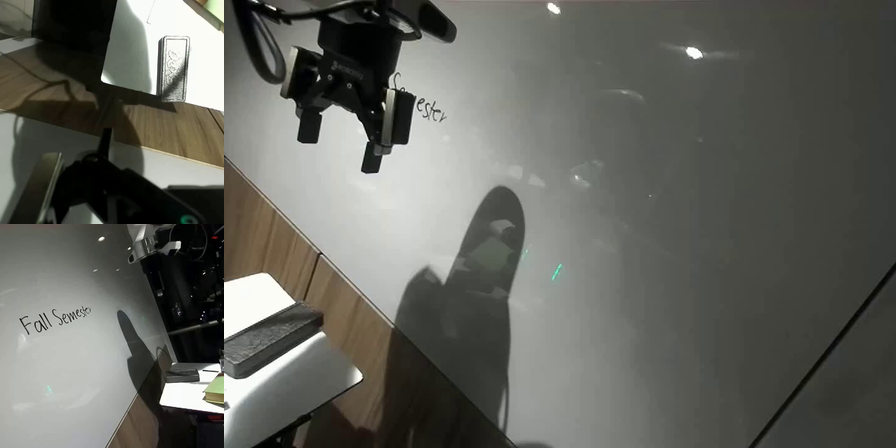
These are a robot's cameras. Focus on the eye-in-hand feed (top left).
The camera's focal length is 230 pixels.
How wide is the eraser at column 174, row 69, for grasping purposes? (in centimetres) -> 6.1 cm
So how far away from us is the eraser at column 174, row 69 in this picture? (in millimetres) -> 460 mm
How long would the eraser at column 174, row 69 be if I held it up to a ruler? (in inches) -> 5.1 in
